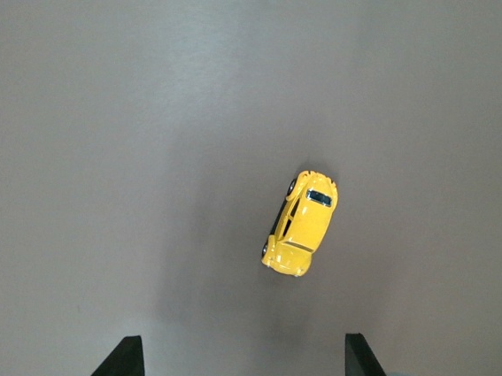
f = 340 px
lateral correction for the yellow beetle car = right
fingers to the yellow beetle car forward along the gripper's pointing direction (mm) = 167
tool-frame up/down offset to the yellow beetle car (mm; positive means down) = -27
